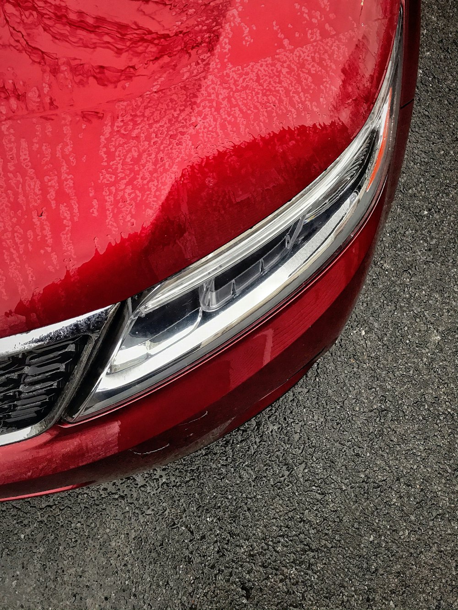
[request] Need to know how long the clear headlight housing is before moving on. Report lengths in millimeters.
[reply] 740 mm.
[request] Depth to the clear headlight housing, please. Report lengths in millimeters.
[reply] 1191 mm.
